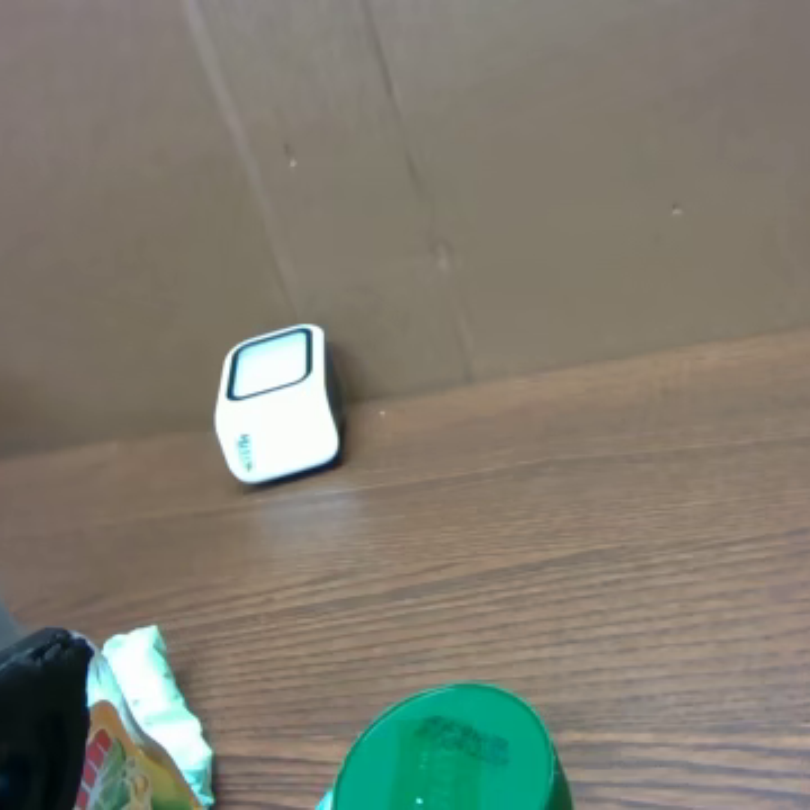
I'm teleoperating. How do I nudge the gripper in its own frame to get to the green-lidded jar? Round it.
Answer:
0 cm left / 11 cm down / 8 cm forward.
